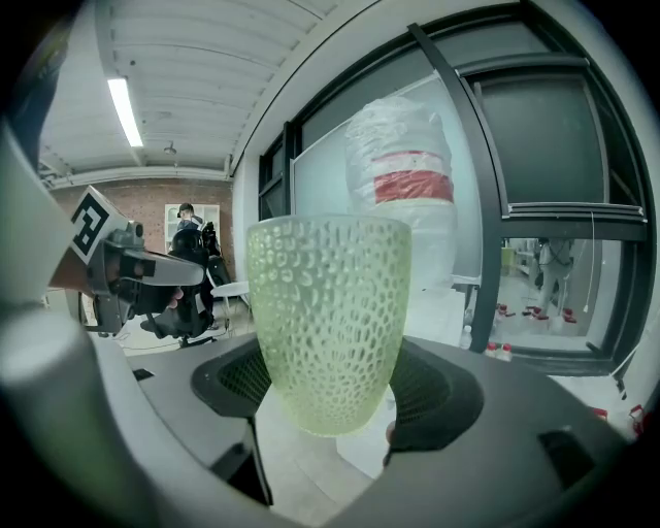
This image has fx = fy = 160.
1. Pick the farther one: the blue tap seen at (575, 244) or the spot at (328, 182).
not visible
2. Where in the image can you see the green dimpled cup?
(330, 320)
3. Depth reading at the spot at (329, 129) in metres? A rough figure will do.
1.3 m
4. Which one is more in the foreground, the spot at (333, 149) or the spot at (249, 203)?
the spot at (333, 149)
